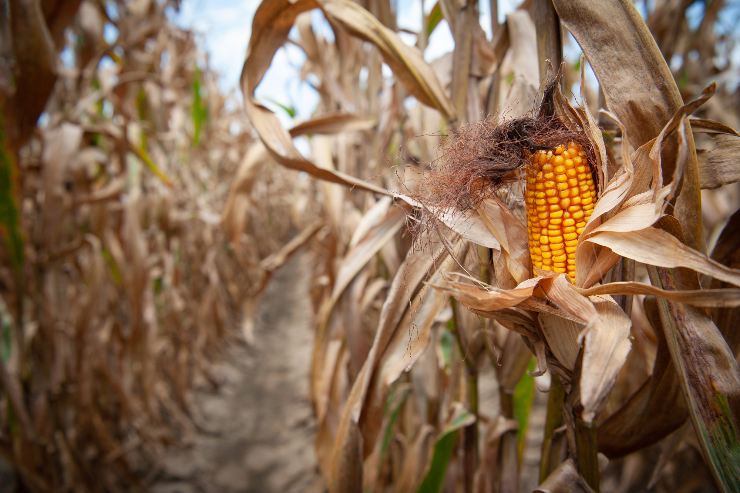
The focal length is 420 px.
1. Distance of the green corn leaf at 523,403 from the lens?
47.2 cm.
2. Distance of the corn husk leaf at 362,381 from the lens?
Roughly 37.3 cm.
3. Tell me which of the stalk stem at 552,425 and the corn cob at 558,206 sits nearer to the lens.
The corn cob is nearer.
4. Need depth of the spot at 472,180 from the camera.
Somewhere near 29.6 cm.
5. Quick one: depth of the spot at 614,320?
24.9 cm or so.
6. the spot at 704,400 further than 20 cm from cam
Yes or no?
yes
